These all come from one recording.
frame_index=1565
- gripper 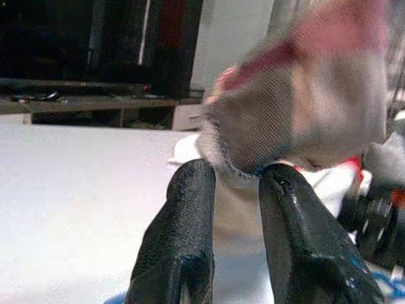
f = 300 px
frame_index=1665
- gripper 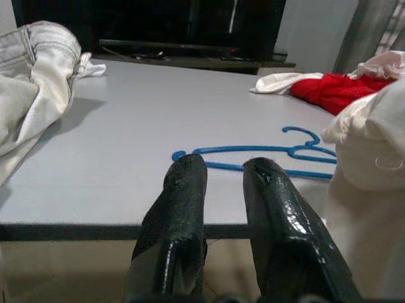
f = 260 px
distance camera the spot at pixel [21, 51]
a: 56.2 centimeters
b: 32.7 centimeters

b

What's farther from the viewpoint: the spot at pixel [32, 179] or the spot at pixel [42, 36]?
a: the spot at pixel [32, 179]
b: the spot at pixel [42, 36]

b

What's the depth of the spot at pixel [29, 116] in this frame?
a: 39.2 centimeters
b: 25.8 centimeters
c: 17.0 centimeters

b

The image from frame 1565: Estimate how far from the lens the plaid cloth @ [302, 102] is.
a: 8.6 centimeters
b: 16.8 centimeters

a

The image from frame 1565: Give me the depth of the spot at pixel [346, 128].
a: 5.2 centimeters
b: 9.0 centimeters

b

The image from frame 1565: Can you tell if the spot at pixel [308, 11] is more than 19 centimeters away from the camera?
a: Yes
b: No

b

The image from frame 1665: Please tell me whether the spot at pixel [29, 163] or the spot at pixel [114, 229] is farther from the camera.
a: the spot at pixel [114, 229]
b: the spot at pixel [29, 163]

b

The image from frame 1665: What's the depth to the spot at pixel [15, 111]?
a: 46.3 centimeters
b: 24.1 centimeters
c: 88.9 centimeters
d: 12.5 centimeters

b

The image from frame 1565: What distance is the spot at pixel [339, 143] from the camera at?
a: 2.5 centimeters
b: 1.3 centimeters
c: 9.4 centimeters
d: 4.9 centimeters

c

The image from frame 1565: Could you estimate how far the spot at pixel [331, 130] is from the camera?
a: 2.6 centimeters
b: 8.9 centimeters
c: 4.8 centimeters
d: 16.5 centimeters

b

